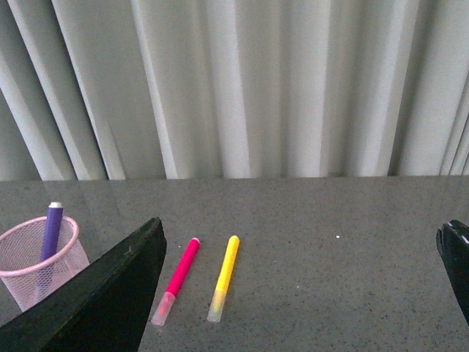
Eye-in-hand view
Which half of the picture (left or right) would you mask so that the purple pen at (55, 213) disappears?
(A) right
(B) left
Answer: B
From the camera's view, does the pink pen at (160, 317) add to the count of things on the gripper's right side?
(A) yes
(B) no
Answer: B
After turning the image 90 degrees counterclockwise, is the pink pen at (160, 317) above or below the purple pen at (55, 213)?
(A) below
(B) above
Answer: B
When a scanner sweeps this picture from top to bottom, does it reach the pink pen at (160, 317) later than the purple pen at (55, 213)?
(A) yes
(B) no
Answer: A
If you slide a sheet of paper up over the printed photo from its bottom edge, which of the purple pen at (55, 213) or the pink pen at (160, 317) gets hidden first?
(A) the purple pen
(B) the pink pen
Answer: B
